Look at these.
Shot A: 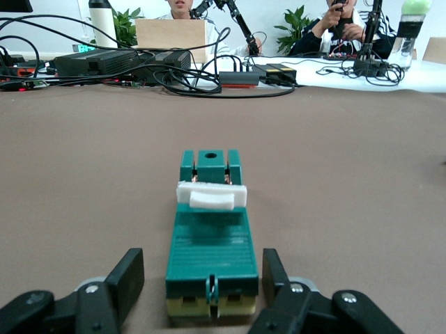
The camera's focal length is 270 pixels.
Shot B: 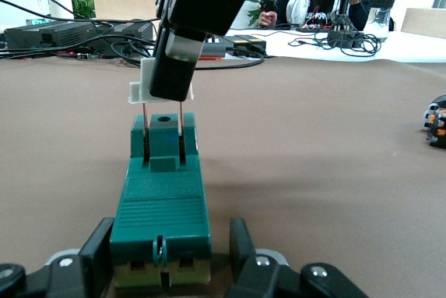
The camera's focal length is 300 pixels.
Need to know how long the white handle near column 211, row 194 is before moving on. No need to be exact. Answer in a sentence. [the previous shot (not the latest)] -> Judging from the image, the white handle near column 211, row 194 is about 4 centimeters long.
